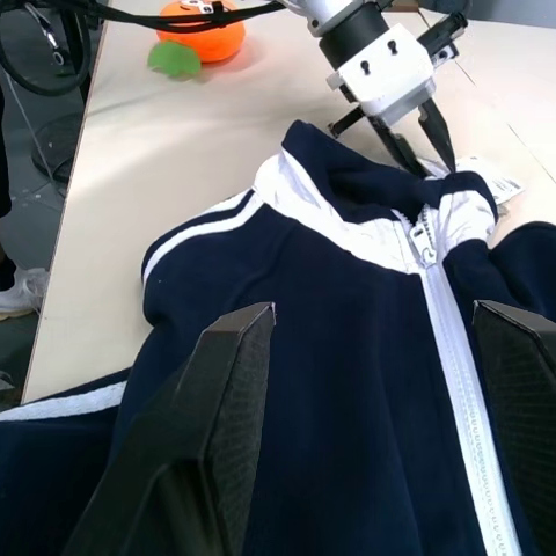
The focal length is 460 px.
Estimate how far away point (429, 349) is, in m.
0.21
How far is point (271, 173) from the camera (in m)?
0.27
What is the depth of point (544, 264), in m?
0.23
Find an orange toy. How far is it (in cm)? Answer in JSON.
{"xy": [213, 45], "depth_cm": 41.6}
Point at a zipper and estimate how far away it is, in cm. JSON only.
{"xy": [453, 346], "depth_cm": 21.1}
